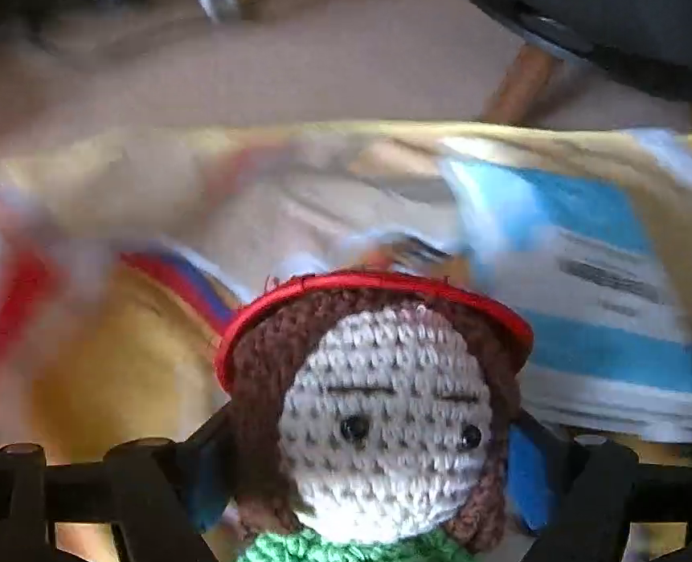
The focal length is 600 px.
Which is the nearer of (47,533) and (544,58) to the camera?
(47,533)

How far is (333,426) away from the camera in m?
0.11

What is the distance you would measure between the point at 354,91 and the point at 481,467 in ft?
0.80

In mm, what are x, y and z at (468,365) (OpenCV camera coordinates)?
(24, 17, 118)

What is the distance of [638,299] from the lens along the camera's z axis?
184mm

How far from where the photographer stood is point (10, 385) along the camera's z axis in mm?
171

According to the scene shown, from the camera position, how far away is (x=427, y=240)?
244 mm

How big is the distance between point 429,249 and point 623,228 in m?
0.08

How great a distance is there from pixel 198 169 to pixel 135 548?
0.666 ft

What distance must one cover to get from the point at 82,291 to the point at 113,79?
0.454 ft

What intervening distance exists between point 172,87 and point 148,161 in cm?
6.3

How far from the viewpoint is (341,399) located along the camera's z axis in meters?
0.11

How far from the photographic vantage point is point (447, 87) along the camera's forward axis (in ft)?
1.08

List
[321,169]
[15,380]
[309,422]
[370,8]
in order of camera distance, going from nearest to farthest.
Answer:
[309,422], [15,380], [321,169], [370,8]

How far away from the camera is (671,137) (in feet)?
1.11

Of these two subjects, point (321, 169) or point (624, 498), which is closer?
point (624, 498)

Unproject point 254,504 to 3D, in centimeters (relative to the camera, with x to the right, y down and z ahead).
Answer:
(-1.9, 4.5, 11.5)

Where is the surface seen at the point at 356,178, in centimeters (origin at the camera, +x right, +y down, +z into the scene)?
(0.4, -4.5, 26.3)

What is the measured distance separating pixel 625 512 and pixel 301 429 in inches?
2.42

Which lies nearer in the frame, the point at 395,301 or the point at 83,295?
the point at 395,301

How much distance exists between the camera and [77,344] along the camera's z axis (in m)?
0.19

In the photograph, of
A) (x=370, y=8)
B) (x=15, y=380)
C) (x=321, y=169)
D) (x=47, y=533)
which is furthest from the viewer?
(x=370, y=8)

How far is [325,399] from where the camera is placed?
11.3 centimetres
